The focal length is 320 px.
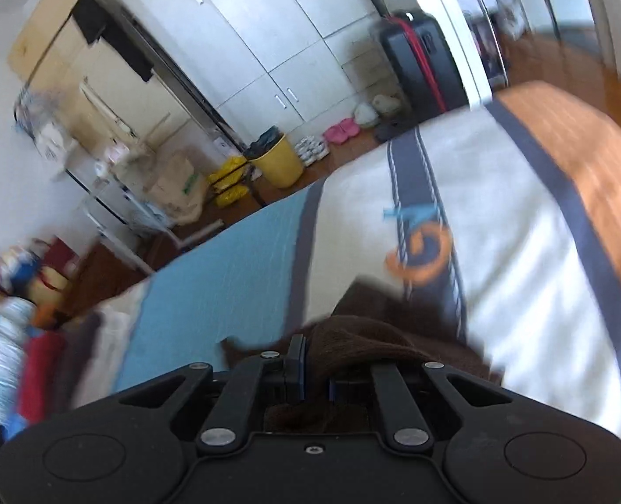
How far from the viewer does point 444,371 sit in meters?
0.08

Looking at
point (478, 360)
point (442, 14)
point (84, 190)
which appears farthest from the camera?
point (84, 190)

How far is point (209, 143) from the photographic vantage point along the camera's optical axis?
1861 millimetres

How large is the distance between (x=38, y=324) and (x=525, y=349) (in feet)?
5.06

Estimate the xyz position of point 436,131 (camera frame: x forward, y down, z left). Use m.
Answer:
(0.479, -0.198, -0.203)

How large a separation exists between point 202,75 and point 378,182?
1.51 m

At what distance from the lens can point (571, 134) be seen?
0.31m

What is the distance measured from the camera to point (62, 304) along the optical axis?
1.10 m

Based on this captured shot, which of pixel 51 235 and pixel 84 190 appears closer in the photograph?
pixel 51 235

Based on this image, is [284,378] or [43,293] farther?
[43,293]

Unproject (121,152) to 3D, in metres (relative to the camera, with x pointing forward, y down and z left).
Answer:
(1.322, -0.483, 0.901)

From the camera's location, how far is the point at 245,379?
0.08 meters

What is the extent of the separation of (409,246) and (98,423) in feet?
1.13

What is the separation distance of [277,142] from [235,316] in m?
1.20

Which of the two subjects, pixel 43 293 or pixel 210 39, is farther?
pixel 210 39

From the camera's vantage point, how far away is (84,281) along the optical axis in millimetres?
1235

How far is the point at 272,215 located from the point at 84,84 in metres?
1.92

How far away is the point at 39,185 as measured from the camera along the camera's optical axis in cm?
143.7

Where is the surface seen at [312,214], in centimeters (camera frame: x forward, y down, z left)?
(51.5, -6.0, -0.3)

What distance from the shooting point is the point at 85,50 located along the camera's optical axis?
4.464 ft

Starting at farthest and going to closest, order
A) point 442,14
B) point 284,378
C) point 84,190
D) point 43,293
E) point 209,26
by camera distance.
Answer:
point 84,190 → point 209,26 → point 43,293 → point 442,14 → point 284,378

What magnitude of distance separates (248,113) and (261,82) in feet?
0.63

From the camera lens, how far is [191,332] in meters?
0.51
